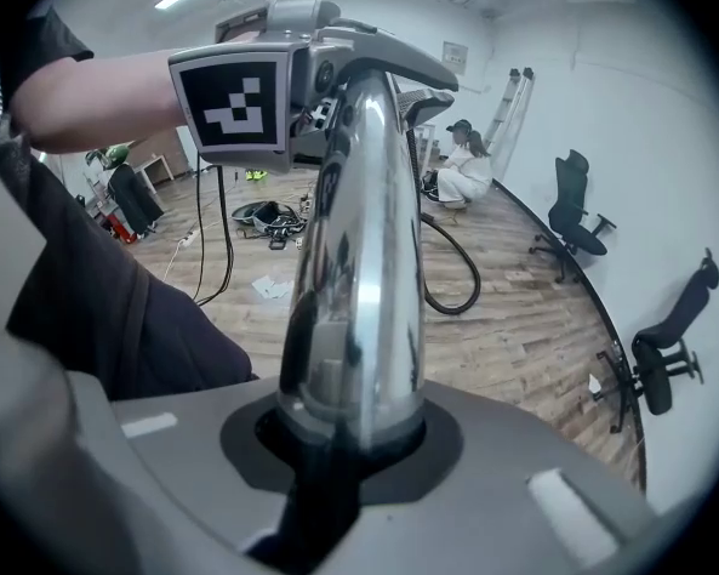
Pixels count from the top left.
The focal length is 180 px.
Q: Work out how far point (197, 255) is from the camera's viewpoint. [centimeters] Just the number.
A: 126.3
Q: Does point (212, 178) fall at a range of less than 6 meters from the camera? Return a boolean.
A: true
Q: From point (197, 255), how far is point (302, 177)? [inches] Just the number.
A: 66.0
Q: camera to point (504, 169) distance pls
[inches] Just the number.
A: 84.9
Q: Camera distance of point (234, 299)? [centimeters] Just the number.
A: 103.5
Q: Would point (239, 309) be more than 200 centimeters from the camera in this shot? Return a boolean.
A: false
